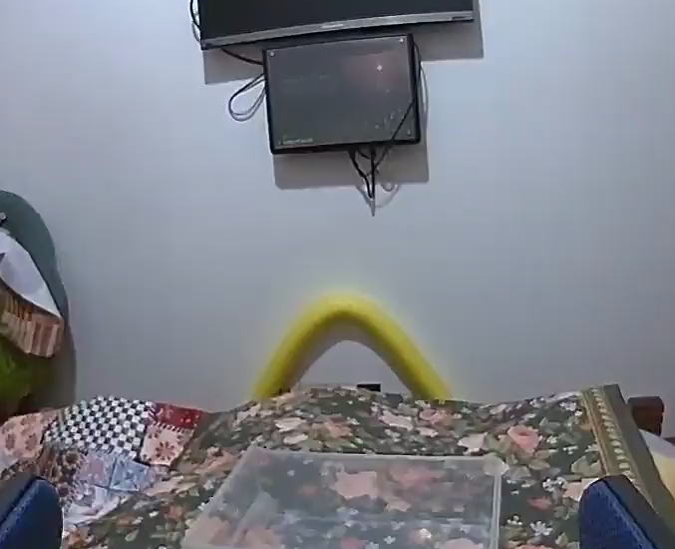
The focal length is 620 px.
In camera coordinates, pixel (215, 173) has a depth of 1.71 m.
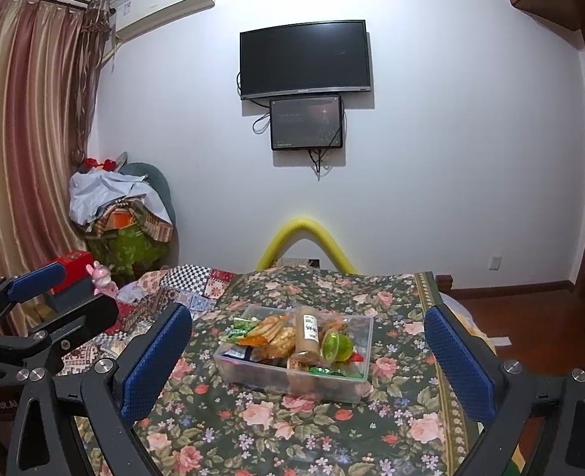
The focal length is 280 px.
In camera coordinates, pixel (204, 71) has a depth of 1.48 m.
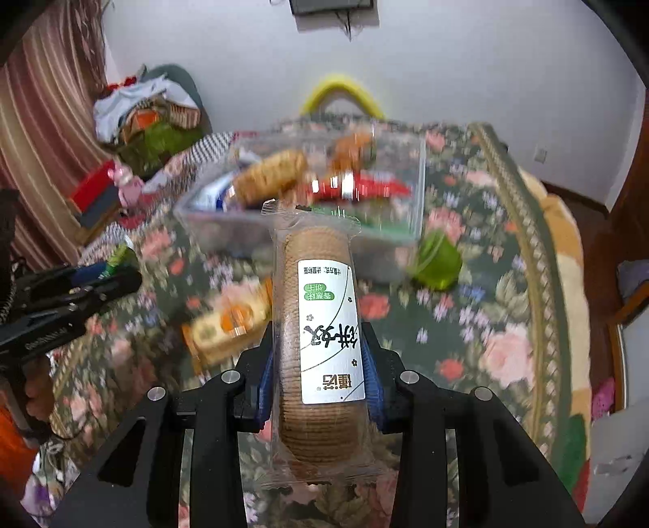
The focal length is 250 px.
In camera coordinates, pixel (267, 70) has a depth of 1.07 m.
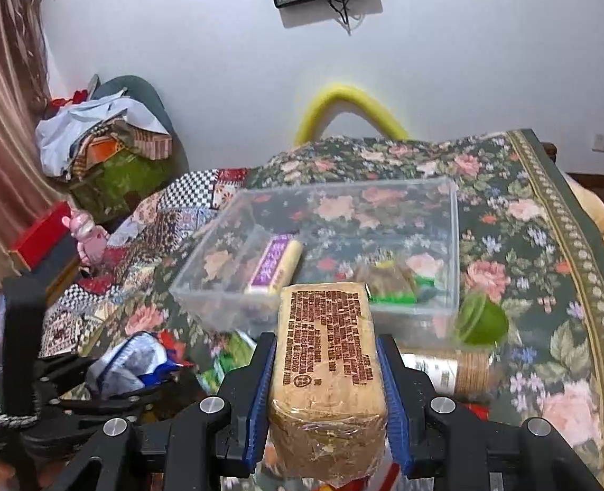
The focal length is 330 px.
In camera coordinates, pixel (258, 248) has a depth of 0.43 m.
